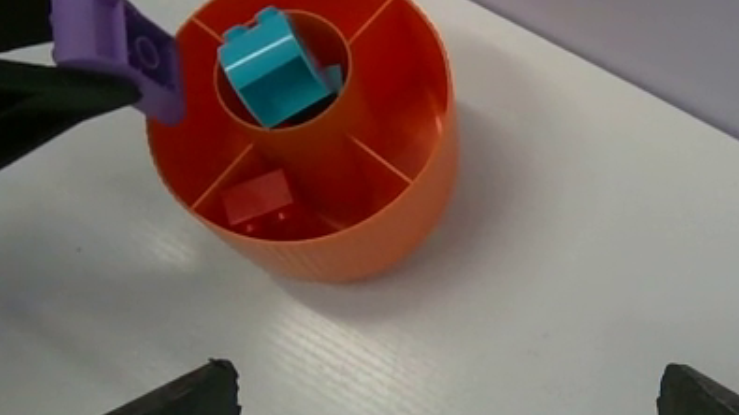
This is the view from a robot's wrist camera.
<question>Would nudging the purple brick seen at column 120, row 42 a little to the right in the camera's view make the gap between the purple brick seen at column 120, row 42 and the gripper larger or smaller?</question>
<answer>smaller</answer>
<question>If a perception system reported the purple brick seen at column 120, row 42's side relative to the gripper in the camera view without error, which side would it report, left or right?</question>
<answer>left</answer>
